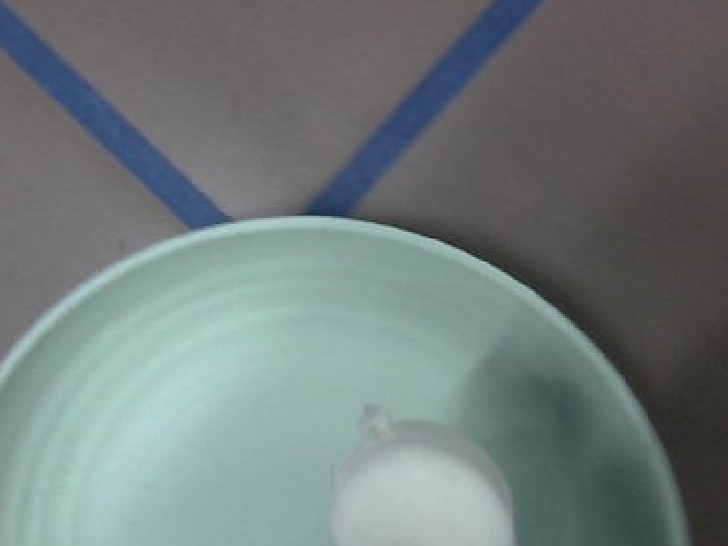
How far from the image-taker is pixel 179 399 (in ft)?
0.793

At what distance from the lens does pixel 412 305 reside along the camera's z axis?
227 millimetres

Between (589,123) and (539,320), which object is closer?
(539,320)

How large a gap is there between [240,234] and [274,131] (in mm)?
36

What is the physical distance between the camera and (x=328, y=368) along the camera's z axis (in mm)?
237

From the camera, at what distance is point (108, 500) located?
247 millimetres

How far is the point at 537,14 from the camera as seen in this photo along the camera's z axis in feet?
0.808

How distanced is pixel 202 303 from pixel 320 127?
0.197ft

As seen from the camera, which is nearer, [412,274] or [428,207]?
[412,274]

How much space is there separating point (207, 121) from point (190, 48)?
0.80 inches

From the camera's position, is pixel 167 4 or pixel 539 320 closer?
pixel 539 320

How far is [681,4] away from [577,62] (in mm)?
32

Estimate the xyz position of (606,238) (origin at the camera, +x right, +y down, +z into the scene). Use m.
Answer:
(0.067, -0.010, 0.247)

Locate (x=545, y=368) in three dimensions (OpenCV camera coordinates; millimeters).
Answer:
(48, 25, 233)

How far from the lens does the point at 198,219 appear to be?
0.253 m

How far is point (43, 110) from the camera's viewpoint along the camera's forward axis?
25.1cm

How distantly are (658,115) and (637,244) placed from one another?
0.038 metres

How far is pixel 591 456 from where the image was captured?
0.786ft

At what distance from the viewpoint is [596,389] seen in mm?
231

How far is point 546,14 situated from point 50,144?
5.62 inches

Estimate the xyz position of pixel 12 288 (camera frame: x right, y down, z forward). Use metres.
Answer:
(-0.101, 0.004, 0.255)
